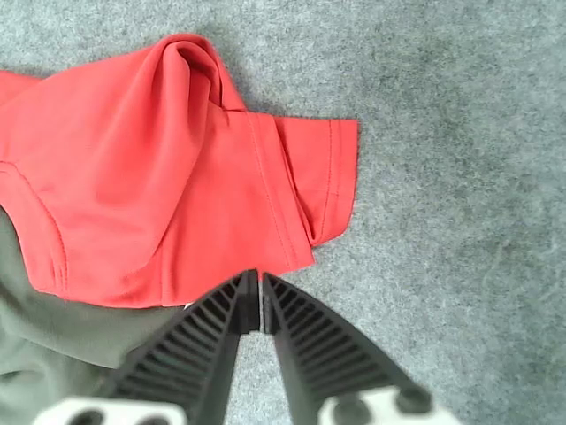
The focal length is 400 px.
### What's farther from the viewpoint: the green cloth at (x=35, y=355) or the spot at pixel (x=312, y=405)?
I think the green cloth at (x=35, y=355).

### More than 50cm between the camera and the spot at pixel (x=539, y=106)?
No

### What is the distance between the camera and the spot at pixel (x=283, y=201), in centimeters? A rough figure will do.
Roughly 26cm.

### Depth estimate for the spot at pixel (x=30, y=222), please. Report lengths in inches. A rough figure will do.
Depth: 9in.

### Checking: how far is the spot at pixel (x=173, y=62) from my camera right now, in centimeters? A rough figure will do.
The depth is 23cm.

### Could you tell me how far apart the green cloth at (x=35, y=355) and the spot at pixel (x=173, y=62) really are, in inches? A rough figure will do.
Estimated: 7in.

